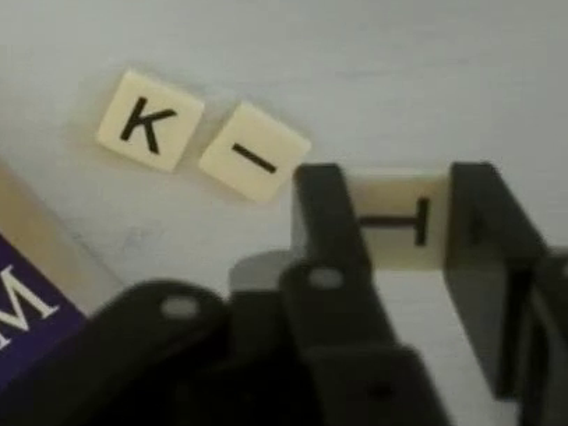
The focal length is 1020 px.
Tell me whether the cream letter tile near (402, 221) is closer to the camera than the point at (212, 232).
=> yes
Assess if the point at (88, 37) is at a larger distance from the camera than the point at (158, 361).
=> yes
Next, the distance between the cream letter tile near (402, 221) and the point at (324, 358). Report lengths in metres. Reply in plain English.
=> The direct distance between the cream letter tile near (402, 221) and the point at (324, 358) works out to 0.066 meters.
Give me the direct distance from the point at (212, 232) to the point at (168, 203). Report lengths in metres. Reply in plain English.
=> The distance from the point at (212, 232) to the point at (168, 203) is 0.012 meters.
